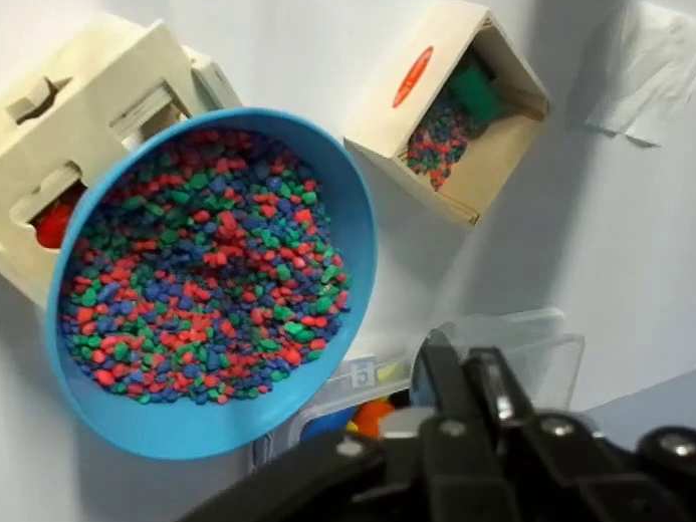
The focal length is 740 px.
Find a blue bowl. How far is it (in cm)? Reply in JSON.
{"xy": [172, 431], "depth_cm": 37.1}
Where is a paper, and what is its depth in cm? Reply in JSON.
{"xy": [658, 54], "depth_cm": 77.3}
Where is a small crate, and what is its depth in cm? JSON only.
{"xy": [457, 31], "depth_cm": 54.9}
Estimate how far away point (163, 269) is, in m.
0.361
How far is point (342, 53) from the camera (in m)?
0.552
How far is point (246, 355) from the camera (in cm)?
39.9
